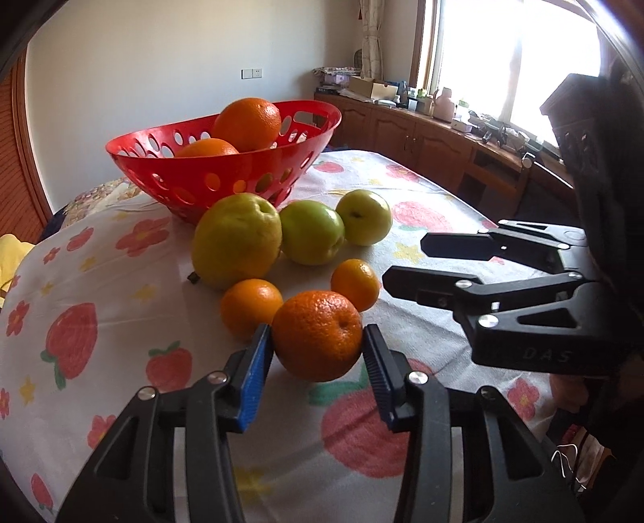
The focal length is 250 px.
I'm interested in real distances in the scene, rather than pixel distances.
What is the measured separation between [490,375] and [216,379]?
17.2cm

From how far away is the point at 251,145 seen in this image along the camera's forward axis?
248 mm

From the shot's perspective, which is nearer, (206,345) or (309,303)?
(309,303)

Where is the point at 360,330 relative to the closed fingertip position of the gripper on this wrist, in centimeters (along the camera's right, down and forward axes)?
(1.9, -0.5, -1.8)

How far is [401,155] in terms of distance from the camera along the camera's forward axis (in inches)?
54.65

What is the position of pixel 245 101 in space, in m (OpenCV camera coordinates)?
(-0.084, -0.190, 0.227)

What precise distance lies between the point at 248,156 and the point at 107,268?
0.181m

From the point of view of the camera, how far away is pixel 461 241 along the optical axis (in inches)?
5.89

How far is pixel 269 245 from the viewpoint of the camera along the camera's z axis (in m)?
0.145

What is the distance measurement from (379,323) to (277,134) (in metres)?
0.246

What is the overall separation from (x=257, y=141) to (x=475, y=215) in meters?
0.297

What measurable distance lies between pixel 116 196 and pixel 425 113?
1.877 meters

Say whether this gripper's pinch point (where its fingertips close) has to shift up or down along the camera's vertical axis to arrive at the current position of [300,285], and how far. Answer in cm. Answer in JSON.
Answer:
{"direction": "up", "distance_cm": 2.1}

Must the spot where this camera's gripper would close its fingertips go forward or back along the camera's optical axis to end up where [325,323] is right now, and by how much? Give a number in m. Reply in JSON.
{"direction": "back", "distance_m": 0.028}

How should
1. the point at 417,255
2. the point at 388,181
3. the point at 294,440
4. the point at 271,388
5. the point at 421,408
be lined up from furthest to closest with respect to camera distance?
the point at 388,181, the point at 417,255, the point at 271,388, the point at 294,440, the point at 421,408

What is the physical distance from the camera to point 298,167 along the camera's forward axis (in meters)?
0.190

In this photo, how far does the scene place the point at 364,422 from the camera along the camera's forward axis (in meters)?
0.114

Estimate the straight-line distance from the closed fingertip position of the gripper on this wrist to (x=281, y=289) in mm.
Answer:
58

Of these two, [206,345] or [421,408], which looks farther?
[206,345]

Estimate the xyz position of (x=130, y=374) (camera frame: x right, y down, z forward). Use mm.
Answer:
(-123, 70, 114)

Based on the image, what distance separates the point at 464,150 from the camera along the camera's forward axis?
3.297ft

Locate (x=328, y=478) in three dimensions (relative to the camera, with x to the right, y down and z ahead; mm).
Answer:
(5, 105, 90)

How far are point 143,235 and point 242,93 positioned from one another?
6.401ft

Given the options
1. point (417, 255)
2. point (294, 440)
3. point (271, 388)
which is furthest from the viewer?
point (417, 255)

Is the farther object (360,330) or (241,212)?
(241,212)

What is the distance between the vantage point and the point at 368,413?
117 millimetres

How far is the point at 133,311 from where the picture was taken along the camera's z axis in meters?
0.149
